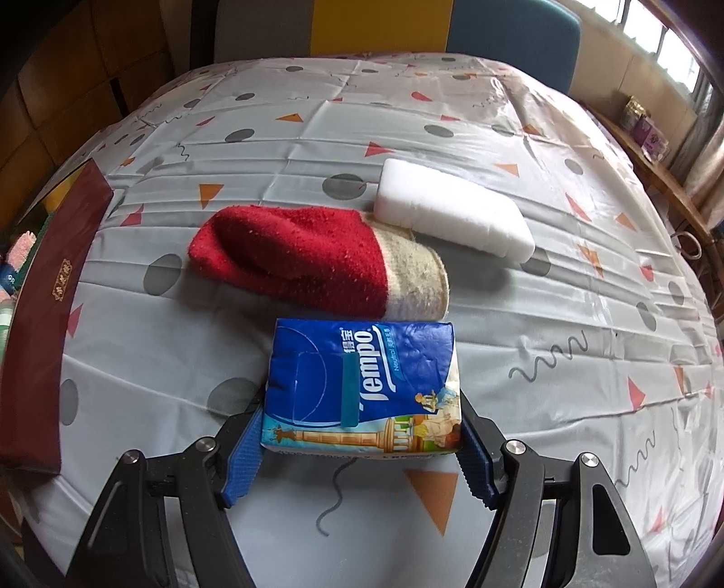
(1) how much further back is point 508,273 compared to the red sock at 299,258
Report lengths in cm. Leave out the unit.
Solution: 3.9
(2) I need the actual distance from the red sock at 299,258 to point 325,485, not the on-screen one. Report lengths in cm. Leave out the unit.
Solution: 9.6
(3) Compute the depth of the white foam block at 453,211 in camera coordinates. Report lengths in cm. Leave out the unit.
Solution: 13.4
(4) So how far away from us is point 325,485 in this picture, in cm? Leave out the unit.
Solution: 10.0
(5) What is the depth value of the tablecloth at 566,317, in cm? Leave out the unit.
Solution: 14.0
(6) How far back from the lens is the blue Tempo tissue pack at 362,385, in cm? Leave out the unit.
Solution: 9.5
